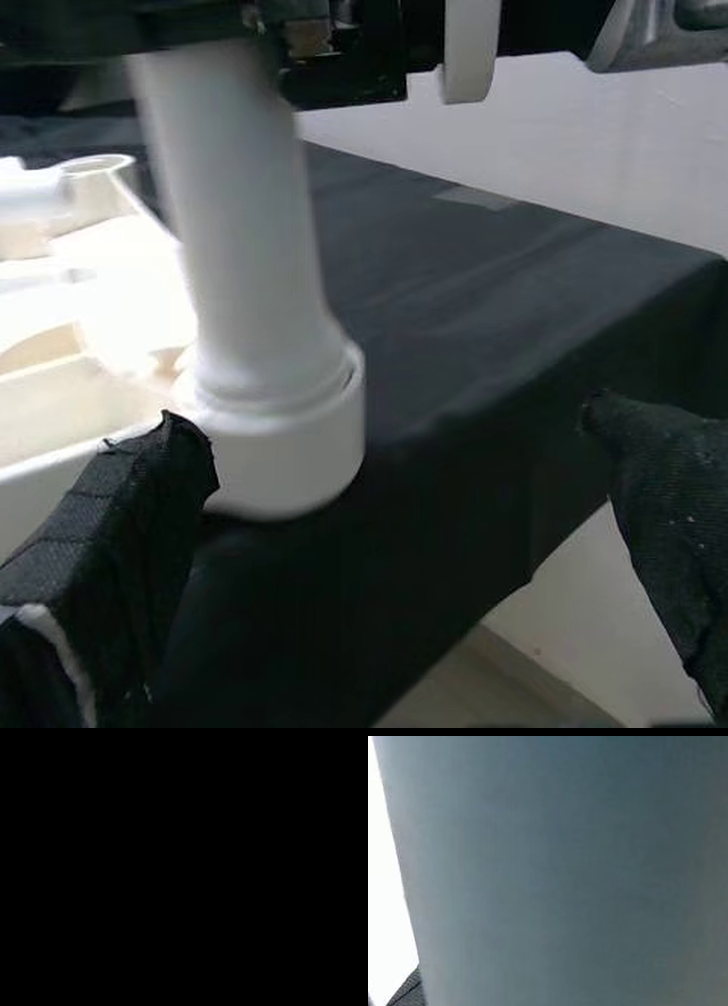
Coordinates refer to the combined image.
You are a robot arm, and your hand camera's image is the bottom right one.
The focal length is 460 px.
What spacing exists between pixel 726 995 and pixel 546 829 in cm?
2.7

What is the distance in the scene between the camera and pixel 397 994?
3.08 inches

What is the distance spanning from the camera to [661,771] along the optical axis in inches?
1.82

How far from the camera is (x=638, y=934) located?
4.9 centimetres

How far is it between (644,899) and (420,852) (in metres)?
0.026

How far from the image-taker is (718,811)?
0.048 metres

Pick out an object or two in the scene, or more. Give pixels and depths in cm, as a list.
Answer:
- leg (628,859): 4.7 cm

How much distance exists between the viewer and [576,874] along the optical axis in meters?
0.048

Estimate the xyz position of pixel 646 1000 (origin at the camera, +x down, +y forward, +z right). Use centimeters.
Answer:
(1.5, 5.3, 1.1)

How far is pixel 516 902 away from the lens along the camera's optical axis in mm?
50

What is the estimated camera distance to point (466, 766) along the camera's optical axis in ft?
0.162

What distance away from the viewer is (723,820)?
0.157ft

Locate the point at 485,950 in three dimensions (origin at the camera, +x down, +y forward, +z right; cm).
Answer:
(0.9, 5.3, -0.7)
